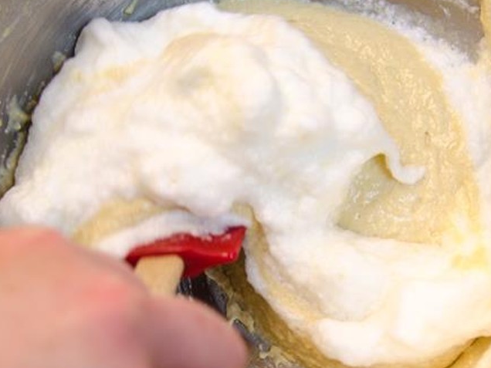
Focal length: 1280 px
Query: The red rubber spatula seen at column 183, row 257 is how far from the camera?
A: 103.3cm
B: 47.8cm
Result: B
